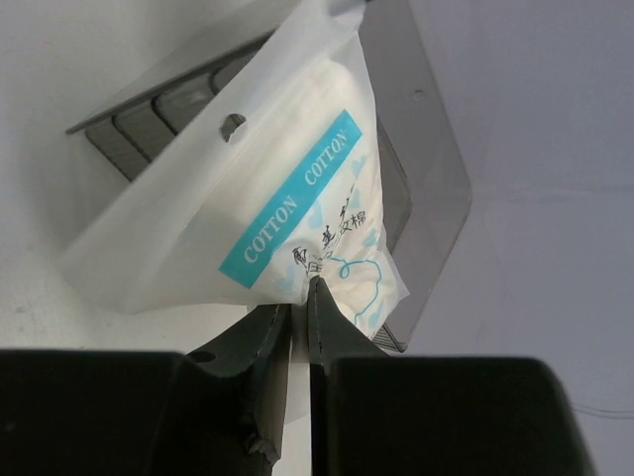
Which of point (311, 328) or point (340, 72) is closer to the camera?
point (311, 328)

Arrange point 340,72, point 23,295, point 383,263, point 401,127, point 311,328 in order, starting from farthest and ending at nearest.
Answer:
point 401,127 > point 23,295 > point 383,263 > point 340,72 > point 311,328

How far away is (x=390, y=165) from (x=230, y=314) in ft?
0.907

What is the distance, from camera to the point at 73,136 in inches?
10.46

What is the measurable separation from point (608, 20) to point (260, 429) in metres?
0.446

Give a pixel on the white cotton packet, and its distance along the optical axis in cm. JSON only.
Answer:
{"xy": [178, 233], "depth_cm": 10.1}

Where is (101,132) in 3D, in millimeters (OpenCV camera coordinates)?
(-148, -76, 263)

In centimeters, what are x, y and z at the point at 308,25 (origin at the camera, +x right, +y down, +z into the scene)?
(-0.2, -6.2, 10.9)

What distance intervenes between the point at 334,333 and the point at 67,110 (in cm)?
26.9

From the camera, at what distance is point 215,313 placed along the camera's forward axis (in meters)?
0.358

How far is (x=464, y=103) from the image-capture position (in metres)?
0.438

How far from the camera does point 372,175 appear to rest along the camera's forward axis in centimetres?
13.6

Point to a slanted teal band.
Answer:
(287,195)

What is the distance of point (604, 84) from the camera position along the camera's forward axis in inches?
13.76

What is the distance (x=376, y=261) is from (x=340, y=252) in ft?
0.080

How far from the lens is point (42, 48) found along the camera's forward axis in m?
0.250

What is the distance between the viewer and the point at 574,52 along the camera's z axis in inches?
14.14

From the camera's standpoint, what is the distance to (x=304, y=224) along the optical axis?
112mm

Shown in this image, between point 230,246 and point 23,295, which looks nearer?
point 230,246
